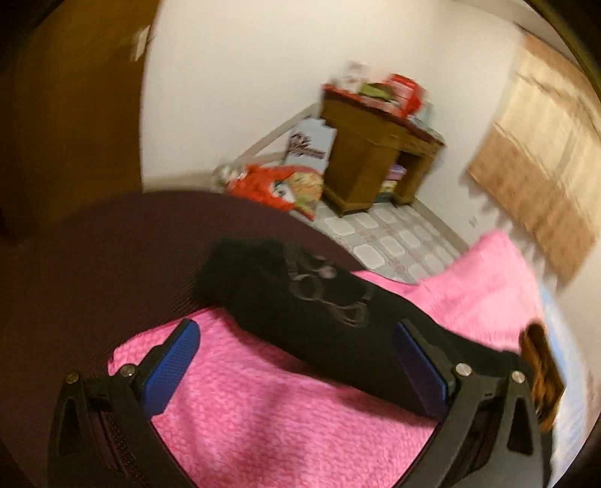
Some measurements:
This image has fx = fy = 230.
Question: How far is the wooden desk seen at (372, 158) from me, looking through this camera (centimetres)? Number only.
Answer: 122.1

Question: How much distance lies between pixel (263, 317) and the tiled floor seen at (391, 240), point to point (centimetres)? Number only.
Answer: 151.0

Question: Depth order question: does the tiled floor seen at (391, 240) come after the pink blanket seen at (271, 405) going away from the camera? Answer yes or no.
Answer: Yes.

